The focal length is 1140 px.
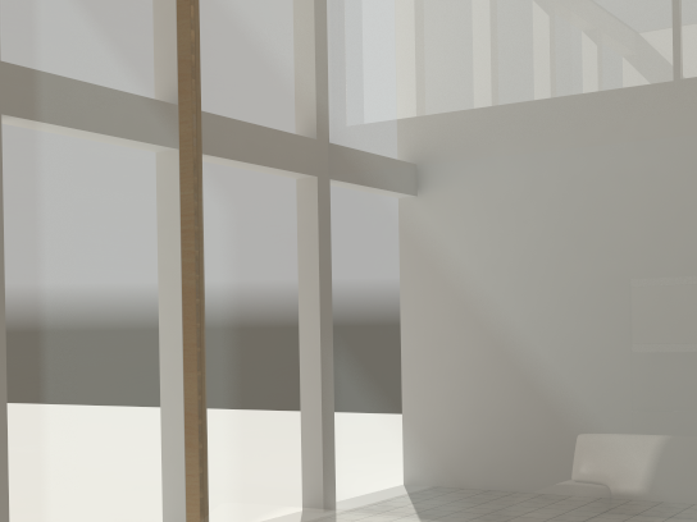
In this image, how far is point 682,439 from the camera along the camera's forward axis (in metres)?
2.51

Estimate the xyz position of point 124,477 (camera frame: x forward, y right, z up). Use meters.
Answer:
(3.31, -0.66, -0.65)

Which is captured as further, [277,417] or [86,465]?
[86,465]

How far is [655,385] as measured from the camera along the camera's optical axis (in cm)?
254

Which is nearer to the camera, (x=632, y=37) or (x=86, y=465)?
(x=632, y=37)

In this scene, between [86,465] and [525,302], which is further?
[86,465]

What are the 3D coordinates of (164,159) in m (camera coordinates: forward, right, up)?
(3.28, -0.53, 0.29)

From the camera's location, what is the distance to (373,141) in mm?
2914

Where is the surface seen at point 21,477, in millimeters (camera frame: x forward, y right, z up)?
(3519, -1044, -693)

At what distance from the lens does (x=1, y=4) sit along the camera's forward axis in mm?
3639

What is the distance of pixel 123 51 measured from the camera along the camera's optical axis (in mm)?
3373

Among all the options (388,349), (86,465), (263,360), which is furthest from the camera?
(86,465)

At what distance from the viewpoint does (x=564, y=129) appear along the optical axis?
2.67 meters

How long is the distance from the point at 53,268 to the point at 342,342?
108 cm

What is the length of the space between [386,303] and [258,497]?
65cm

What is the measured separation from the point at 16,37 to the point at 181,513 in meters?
1.61

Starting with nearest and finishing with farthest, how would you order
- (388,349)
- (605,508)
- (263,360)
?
(605,508) < (388,349) < (263,360)

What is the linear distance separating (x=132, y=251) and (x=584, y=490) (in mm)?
1480

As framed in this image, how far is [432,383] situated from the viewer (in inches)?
110

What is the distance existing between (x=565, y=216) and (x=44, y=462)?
1811mm

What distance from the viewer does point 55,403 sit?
11.3 feet

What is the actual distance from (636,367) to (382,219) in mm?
722

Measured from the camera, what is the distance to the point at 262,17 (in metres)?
3.10
